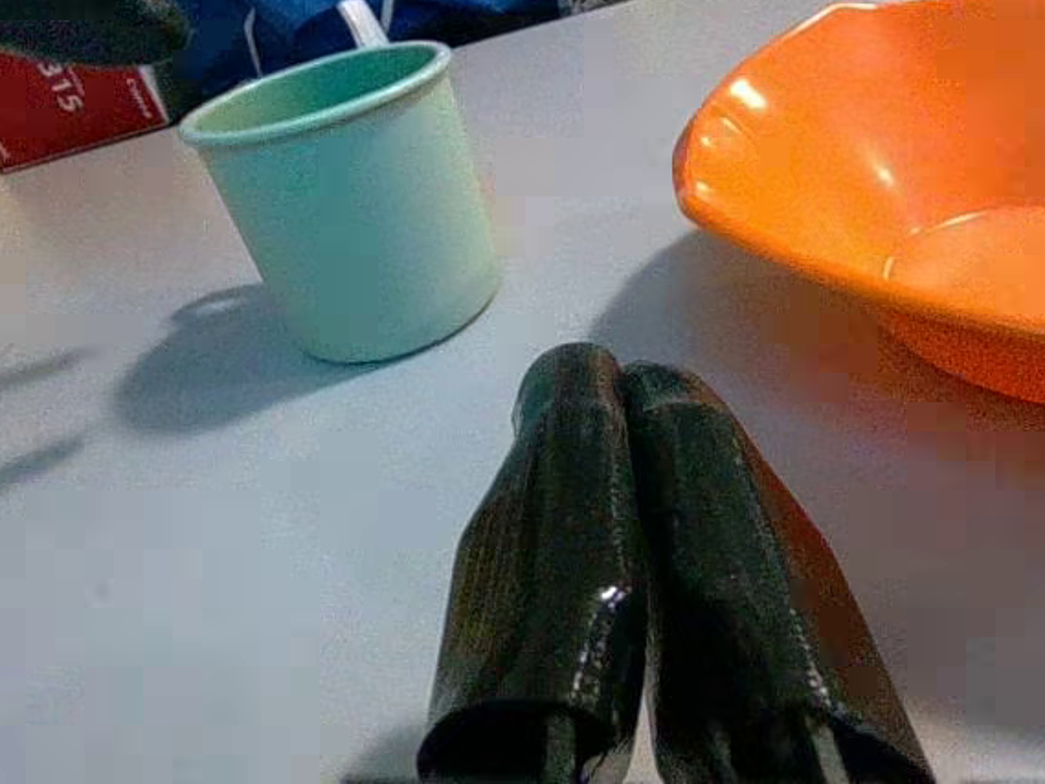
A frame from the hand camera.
[request] Would a person facing the camera need to reach to their right to get the bowl near 932,155? Return JSON.
[reply] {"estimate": "no"}
[request] In standard image coordinates, is the x value of the green ceramic mug less than half the image width? Return JSON.
[reply] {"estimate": "yes"}
[request] I want a half-size crop that excludes the green ceramic mug. Which half do I discard, right or left? Return JSON.
[reply] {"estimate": "left"}
